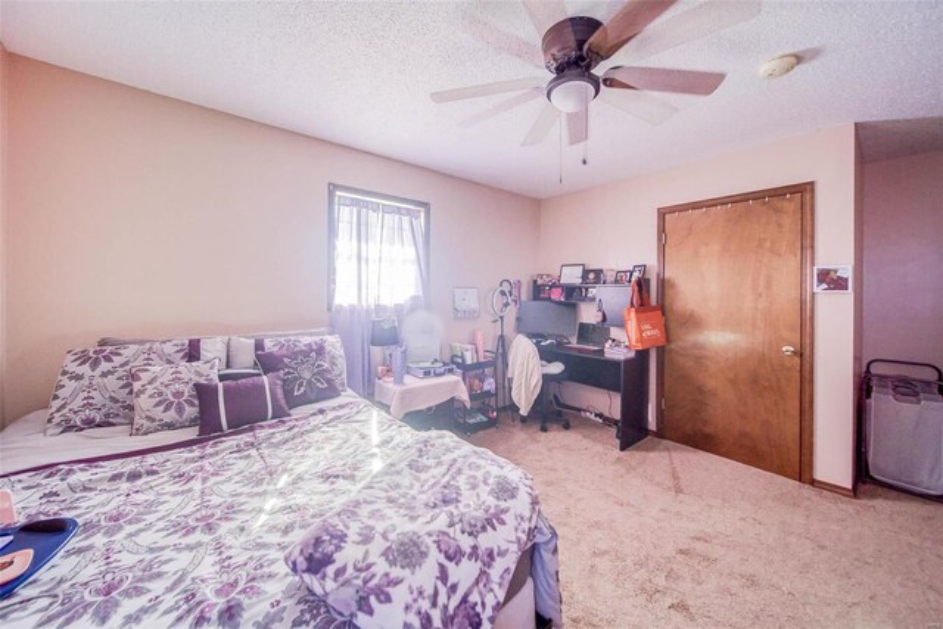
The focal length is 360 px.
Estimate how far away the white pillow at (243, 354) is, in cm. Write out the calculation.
Opposite edges: (241, 337), (241, 369)
Physical span ≈ 19.7 cm
Span in pixels = 369 − 337 = 32 px
Depth = focal length × physical span / span in pixels = 360 × 19.7 / 32 = 221.6 cm
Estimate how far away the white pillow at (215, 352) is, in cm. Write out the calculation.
Opposite edges: (219, 335), (219, 370)
Physical span ≈ 20.3 cm
Span in pixels = 370 − 335 = 35 px
Depth = focal length × physical span / span in pixels = 360 × 20.3 / 35 = 208.8 cm
